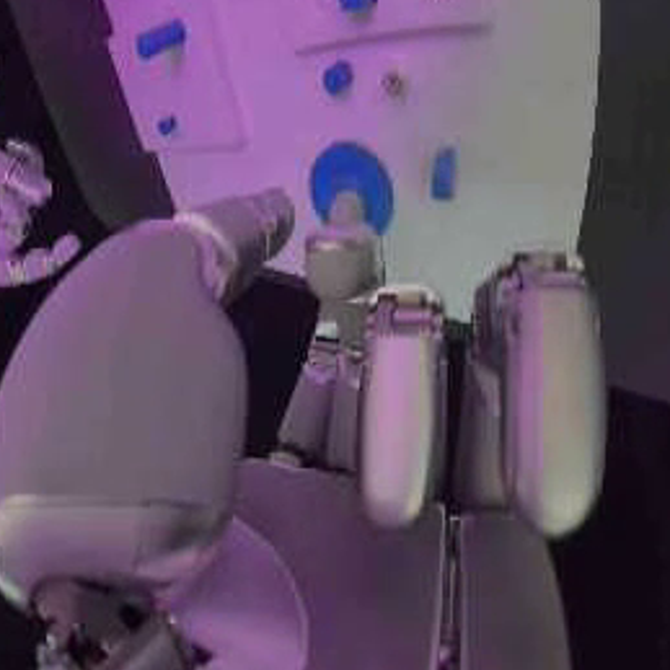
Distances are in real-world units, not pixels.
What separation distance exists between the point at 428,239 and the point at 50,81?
562mm

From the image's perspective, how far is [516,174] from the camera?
175 millimetres

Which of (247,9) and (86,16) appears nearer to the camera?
(247,9)

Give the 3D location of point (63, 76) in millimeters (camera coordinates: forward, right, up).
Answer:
(326, -367, 280)

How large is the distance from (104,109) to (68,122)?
0.150 m

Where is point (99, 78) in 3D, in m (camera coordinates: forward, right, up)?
(0.295, -0.266, 0.234)

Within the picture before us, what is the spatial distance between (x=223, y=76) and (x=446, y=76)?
154mm

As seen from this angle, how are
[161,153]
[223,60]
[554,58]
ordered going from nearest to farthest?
[554,58] → [223,60] → [161,153]

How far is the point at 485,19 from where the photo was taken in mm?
130

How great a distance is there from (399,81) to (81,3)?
36.1cm

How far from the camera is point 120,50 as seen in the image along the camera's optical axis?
0.775 ft

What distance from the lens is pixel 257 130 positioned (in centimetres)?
23.8

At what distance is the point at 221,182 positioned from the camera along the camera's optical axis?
0.289 m

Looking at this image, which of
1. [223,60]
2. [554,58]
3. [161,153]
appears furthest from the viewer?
[161,153]

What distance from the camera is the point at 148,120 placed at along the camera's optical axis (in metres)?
0.268

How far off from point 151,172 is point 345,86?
0.898 ft

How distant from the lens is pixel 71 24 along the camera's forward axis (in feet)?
0.859

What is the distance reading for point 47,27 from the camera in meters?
0.283

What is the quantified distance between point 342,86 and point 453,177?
0.076m

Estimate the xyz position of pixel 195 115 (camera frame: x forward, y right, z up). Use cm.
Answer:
(24.1, -10.9, 14.1)

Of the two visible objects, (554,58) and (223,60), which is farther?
(223,60)

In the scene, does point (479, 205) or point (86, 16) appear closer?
point (479, 205)

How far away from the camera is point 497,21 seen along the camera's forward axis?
0.134 meters
